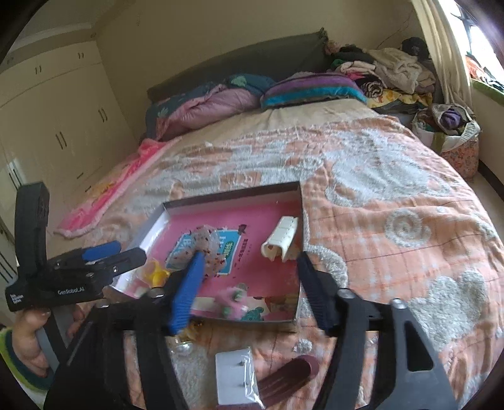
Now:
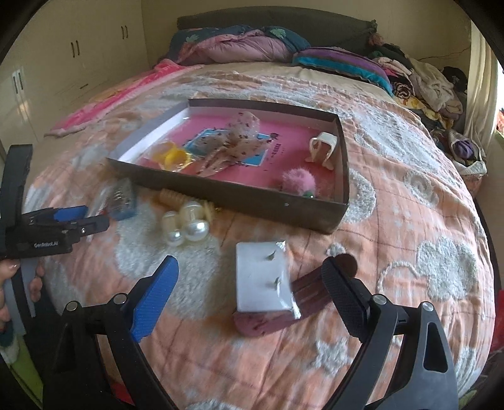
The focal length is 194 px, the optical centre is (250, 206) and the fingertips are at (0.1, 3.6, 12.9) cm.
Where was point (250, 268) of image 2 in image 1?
[225, 373]
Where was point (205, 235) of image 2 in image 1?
[192, 350]
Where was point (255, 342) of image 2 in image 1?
out of view
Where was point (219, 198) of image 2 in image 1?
[196, 319]
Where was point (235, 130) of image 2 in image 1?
[198, 246]
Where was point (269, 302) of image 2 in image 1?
[240, 398]
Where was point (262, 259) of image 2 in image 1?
[234, 365]
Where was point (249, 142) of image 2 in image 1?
[211, 256]
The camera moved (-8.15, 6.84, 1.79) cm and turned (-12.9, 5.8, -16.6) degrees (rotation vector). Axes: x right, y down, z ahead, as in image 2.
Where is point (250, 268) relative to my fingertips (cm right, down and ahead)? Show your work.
Match in image 1: (225, 373)
Lens distortion: too large to triangulate
Depth by eye ≈ 14.8 cm
Right of the camera ≈ 0.0 cm
Down from the camera ≈ 4.9 cm
From the fingertips = (right, down, depth) − fingertips = (0.0, 4.9, 14.8) − (0.1, 3.6, 12.9) = (-0.1, 1.3, 1.9) cm
Would closing now pinch that exact spot? maybe
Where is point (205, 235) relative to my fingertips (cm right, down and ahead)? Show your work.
Match in image 1: (192, 350)
Lens distortion: too large to triangulate
Depth by eye ≈ 16.8 cm
Right of the camera = (x − centre x) × depth / focal length = (205 − 250) × 16.8 / 194 = -3.9 cm
Down from the camera = (y − centre y) × depth / focal length = (235 − 206) × 16.8 / 194 = 2.5 cm
From the fingertips = (right, down, depth) − fingertips = (-3.9, 2.5, 16.8) − (0.1, 3.6, 12.9) = (-4.0, -1.1, 3.9) cm
Would closing now pinch that exact spot? no
